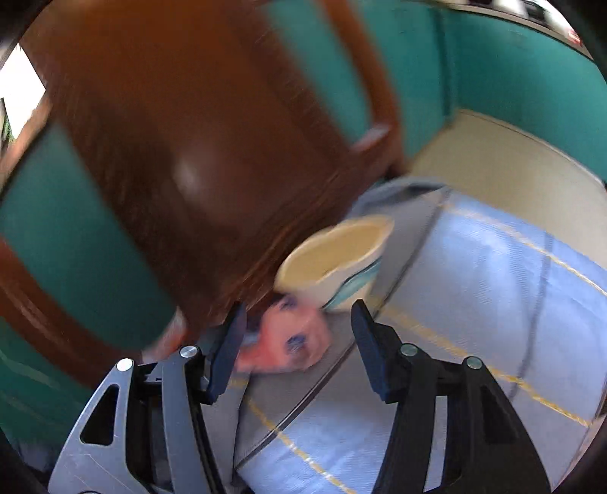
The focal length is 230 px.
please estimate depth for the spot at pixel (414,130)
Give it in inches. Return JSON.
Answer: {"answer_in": 31.9}
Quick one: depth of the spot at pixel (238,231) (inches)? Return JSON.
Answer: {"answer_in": 5.9}
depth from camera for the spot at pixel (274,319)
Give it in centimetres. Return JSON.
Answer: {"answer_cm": 16.8}
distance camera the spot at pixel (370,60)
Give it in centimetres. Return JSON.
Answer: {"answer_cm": 17.0}
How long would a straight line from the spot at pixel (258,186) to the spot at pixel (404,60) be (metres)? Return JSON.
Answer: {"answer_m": 0.840}
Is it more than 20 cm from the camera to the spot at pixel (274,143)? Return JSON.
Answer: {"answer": false}
